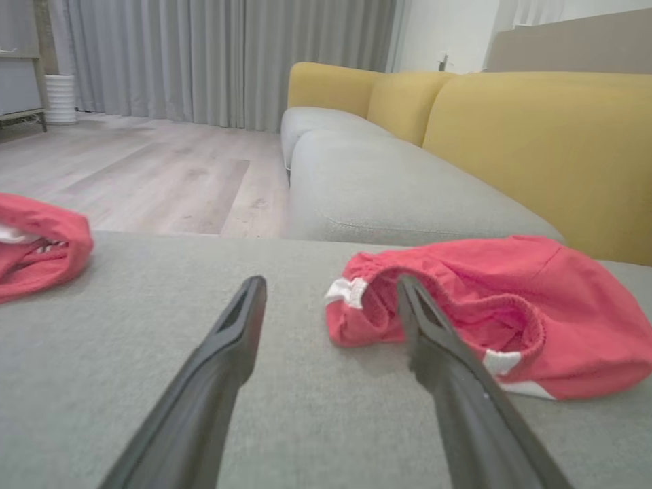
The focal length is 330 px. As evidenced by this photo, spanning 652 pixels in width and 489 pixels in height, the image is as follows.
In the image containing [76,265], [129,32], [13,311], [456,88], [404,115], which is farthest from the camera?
[129,32]

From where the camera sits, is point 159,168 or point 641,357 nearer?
point 641,357

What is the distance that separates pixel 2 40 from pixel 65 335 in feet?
10.71

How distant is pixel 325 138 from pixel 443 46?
1.50 m

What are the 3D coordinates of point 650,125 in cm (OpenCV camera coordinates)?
(61.4, -22.5, 60.1)

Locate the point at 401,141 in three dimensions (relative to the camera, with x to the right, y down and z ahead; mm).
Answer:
(325, -443, 1447)

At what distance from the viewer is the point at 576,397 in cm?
21.3

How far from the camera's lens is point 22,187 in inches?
55.46

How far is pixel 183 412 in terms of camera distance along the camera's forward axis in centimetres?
6.0

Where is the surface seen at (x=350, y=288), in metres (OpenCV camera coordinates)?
(0.018, 0.032, 0.237)

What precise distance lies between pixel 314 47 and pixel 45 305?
3.63 m

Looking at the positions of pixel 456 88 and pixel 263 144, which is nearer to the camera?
pixel 456 88

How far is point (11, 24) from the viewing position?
2.31m

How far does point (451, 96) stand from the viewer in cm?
139.7

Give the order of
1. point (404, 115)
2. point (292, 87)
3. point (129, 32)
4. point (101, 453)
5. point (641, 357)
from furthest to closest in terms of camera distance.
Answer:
point (129, 32)
point (292, 87)
point (404, 115)
point (641, 357)
point (101, 453)

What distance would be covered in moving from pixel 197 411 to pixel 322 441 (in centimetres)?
14.0

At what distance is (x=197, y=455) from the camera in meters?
0.06

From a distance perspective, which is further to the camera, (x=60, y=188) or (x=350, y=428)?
(x=60, y=188)

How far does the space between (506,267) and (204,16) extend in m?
3.72

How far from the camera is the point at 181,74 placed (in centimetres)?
325.8

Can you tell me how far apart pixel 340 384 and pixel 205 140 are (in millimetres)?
2888

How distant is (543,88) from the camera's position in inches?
35.57

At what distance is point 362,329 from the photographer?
0.22 m
